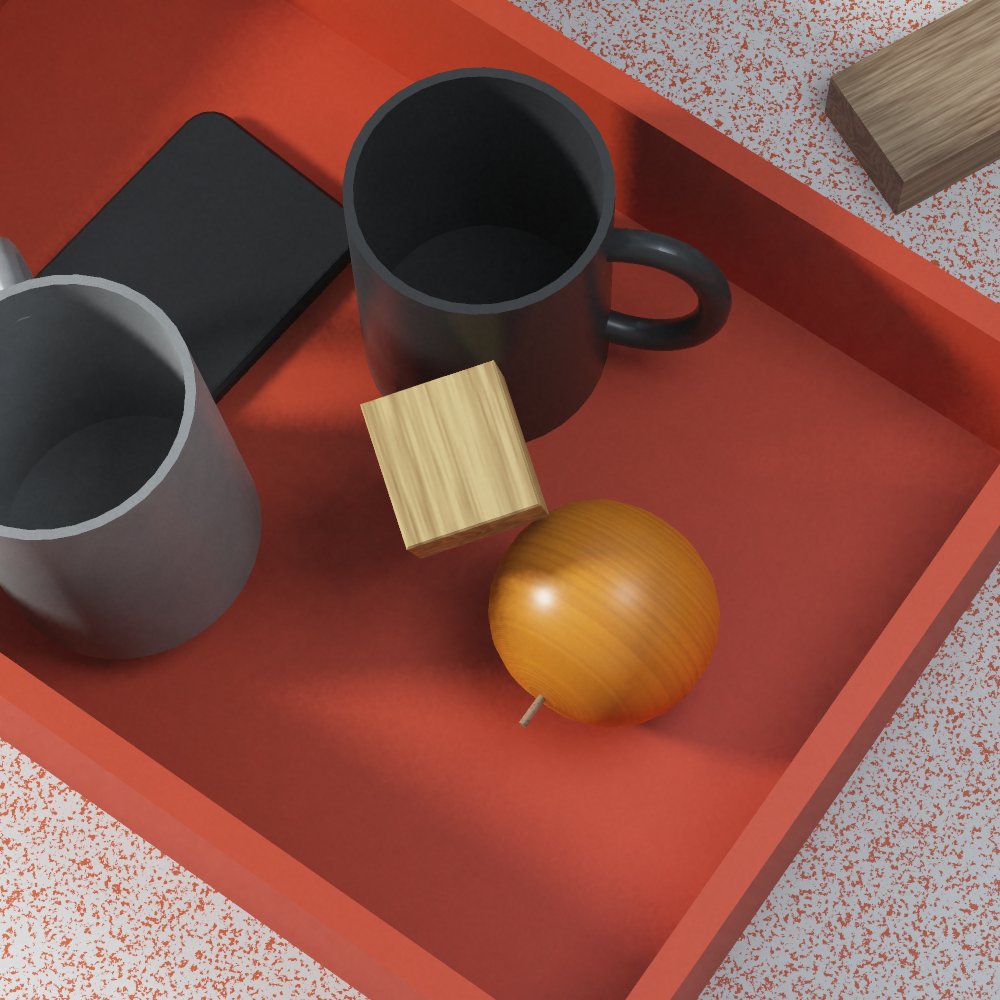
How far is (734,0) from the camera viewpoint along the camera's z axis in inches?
41.14

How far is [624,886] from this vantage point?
3.086 feet

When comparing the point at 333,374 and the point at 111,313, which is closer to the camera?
the point at 111,313

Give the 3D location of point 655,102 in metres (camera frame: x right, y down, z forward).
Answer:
(0.046, -0.119, 0.949)

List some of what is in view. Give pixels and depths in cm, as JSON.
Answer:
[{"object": "mug", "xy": [98, 451], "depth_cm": 97.5}]

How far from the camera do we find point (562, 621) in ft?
2.962

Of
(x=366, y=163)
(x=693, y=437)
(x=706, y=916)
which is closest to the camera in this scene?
(x=706, y=916)

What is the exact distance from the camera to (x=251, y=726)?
3.147ft

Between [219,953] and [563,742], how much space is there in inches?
4.72

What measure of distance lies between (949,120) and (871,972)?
0.269 m

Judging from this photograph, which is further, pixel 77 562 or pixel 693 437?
pixel 693 437

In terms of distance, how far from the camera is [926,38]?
1.011 m

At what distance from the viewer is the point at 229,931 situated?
94.1cm

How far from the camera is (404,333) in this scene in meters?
0.921

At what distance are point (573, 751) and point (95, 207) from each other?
0.236 meters

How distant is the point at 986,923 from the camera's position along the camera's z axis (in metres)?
0.938

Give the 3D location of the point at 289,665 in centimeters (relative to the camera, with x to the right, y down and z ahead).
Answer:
(-6.4, 5.0, 96.6)

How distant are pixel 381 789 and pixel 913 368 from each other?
20.7cm
